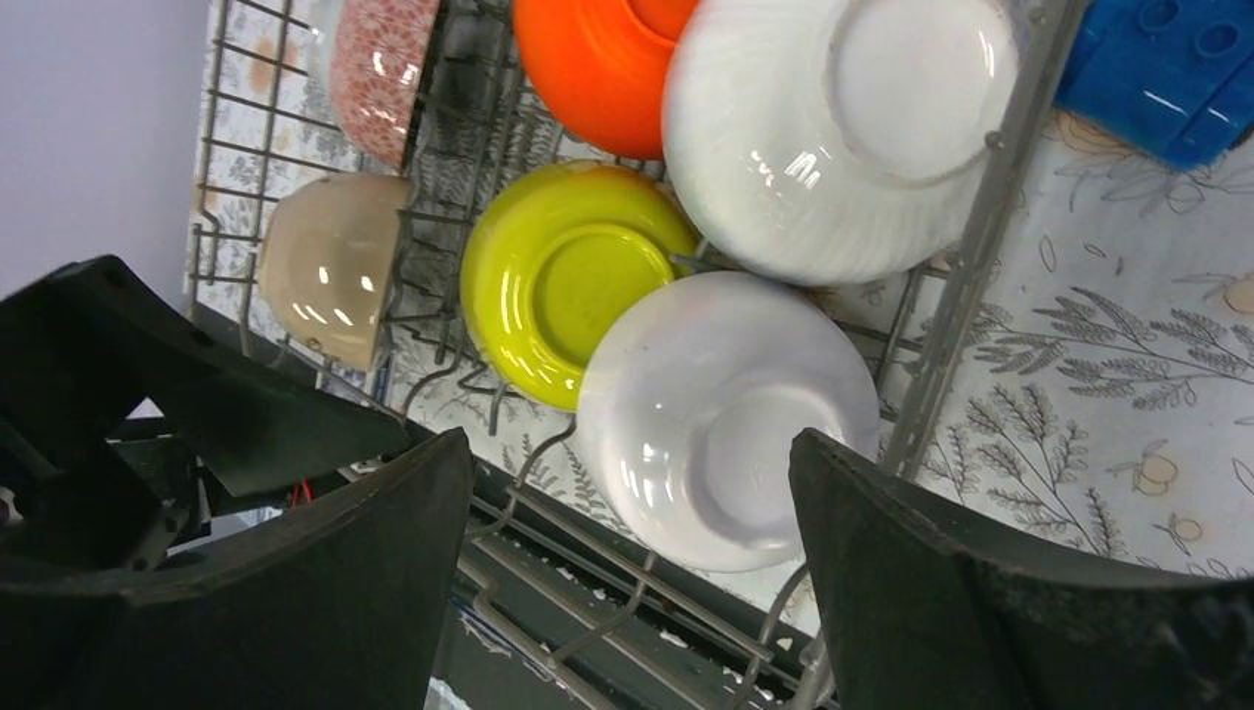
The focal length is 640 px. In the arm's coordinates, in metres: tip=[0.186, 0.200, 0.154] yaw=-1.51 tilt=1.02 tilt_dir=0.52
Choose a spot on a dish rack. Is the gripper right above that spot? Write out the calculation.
Dish rack: pixel (490, 136)
Going straight down, the gripper lands at: (743, 420)
Error right in the image ≈ -0.209 m
Error up in the image ≈ 0.155 m
Image right, in the arm's axes = (cos(yaw), sin(yaw)) = (cos(-1.51), sin(-1.51)) = (0.061, -0.998)
Image up, in the arm's axes = (-sin(yaw), cos(yaw)) = (0.998, 0.061)
Move = error right × image right + error up × image up = -0.209 × (0.061, -0.998) + 0.155 × (0.998, 0.061) = (0.142, 0.218) m
Goal = tip + move = (0.186, 0.200) + (0.142, 0.218) = (0.328, 0.418) m
Length of the move = √(0.142² + 0.218²) = 0.260 m
Lined up (within 0.02 m)? 0.260 ≥ 0.02, so no
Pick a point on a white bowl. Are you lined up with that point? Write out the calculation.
White bowl: pixel (725, 369)
Going straight down, the gripper lands at: (743, 420)
Error right in the image ≈ -0.004 m
Error up in the image ≈ 0.016 m
Image right, in the arm's axes = (cos(yaw), sin(yaw)) = (cos(-1.51), sin(-1.51)) = (0.061, -0.998)
Image up, in the arm's axes = (-sin(yaw), cos(yaw)) = (0.998, 0.061)
Move = error right × image right + error up × image up = -0.004 × (0.061, -0.998) + 0.016 × (0.998, 0.061) = (0.016, 0.005) m
Goal = tip + move = (0.186, 0.200) + (0.016, 0.005) = (0.202, 0.205) m
Length of the move = √(0.016² + 0.005²) = 0.017 m
Lined up (within 0.02 m)? 0.017 < 0.02, so yes
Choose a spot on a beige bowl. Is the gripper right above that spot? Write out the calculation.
Beige bowl: pixel (329, 247)
Going straight down, the gripper lands at: (743, 420)
Error right in the image ≈ -0.234 m
Error up in the image ≈ 0.079 m
Image right, in the arm's axes = (cos(yaw), sin(yaw)) = (cos(-1.51), sin(-1.51)) = (0.061, -0.998)
Image up, in the arm's axes = (-sin(yaw), cos(yaw)) = (0.998, 0.061)
Move = error right × image right + error up × image up = -0.234 × (0.061, -0.998) + 0.079 × (0.998, 0.061) = (0.065, 0.238) m
Goal = tip + move = (0.186, 0.200) + (0.065, 0.238) = (0.251, 0.438) m
Length of the move = √(0.065² + 0.238²) = 0.247 m
Lined up (within 0.02 m)? 0.247 ≥ 0.02, so no
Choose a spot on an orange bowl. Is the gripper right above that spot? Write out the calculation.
Orange bowl: pixel (593, 43)
Going straight down, the gripper lands at: (743, 420)
Error right in the image ≈ -0.053 m
Error up in the image ≈ 0.129 m
Image right, in the arm's axes = (cos(yaw), sin(yaw)) = (cos(-1.51), sin(-1.51)) = (0.061, -0.998)
Image up, in the arm's axes = (-sin(yaw), cos(yaw)) = (0.998, 0.061)
Move = error right × image right + error up × image up = -0.053 × (0.061, -0.998) + 0.129 × (0.998, 0.061) = (0.126, 0.061) m
Goal = tip + move = (0.186, 0.200) + (0.126, 0.061) = (0.312, 0.261) m
Length of the move = √(0.126² + 0.061²) = 0.140 m
Lined up (within 0.02 m)? 0.140 ≥ 0.02, so no
